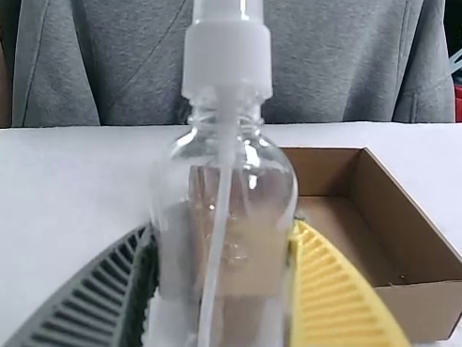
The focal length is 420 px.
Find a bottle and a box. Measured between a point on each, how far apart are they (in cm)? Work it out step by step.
Bottle: pixel (224, 183), depth ~ 10.8 cm
Box: pixel (352, 199), depth ~ 37.1 cm
Difference across the image ~ 12.7 cm
Depth difference = 37.1 - 10.8 = 26.3 cm
Total distance = sqrt(difference across the image**2 + depth difference**2) = sqrt(12.7**2 + 26.3**2) = 29.2 cm
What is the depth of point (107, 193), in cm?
38.2
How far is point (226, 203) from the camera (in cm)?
10.8
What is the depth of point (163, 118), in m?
0.488
